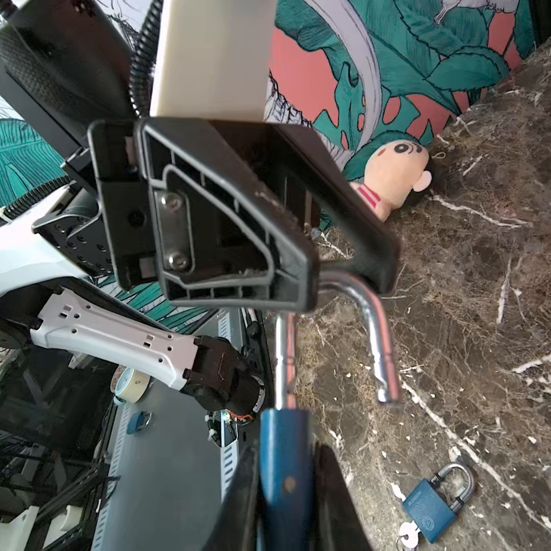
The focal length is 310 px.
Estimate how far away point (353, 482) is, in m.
0.368
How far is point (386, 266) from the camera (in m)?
0.085
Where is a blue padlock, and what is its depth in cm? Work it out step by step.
Pixel: (426, 508)
Edges: (416, 524), (469, 468)
Apparent span = √((469 - 416)² + (524 - 468)²) = 77 px
True span ≈ 7.2 cm
Distance = focal length · true span / apparent span = 310 · 7.2 / 77 = 29.0 cm
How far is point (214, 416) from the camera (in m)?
0.574
